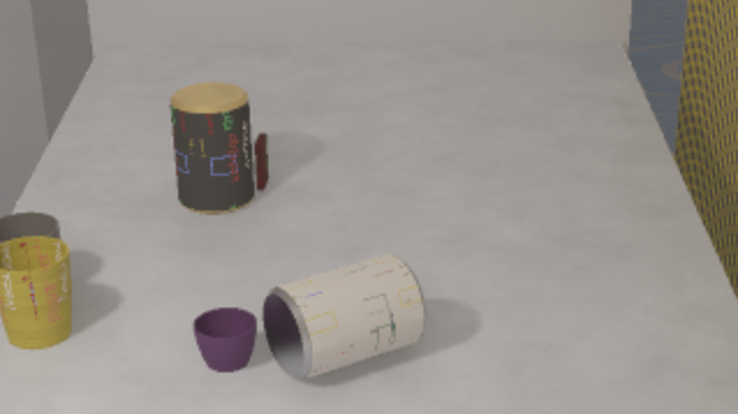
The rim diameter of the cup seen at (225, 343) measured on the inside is 4.7 centimeters.
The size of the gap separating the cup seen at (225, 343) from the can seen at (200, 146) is 24.7 centimeters.
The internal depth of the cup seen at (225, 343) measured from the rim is 2.9 centimeters.
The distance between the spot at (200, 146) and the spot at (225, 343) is 30.1 centimeters.
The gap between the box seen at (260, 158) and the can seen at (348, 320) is 28.7 centimeters.
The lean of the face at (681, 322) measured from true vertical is 90 degrees.
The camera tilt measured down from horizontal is 25 degrees.
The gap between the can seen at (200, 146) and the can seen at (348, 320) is 25.2 centimeters.
